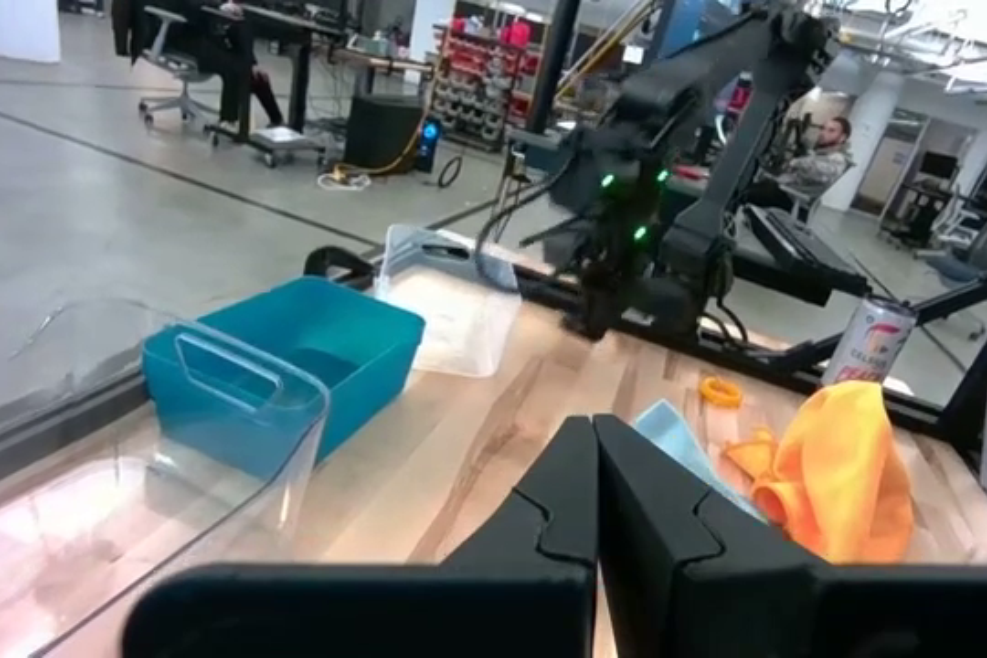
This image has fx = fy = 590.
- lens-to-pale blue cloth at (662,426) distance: 39.9 centimetres
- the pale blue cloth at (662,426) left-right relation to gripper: right
